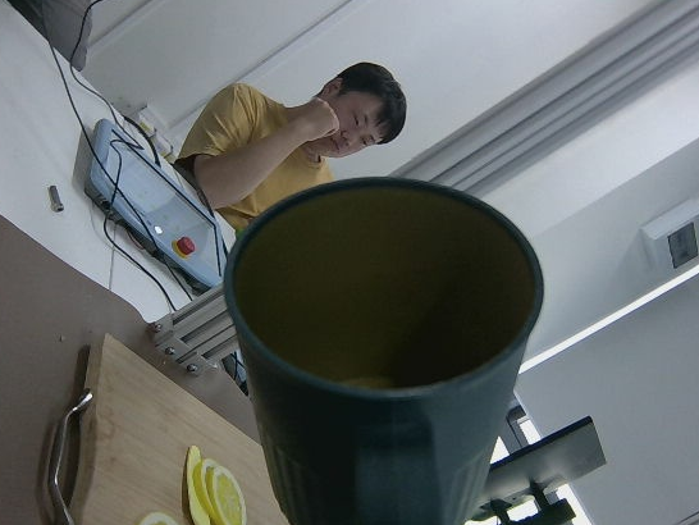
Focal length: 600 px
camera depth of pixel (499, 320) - 6.6 inches
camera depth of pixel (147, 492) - 16.8 inches
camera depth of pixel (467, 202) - 6.6 inches
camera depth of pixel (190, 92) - 95.1 inches
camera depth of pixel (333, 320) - 7.9 inches
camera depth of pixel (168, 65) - 92.1 inches
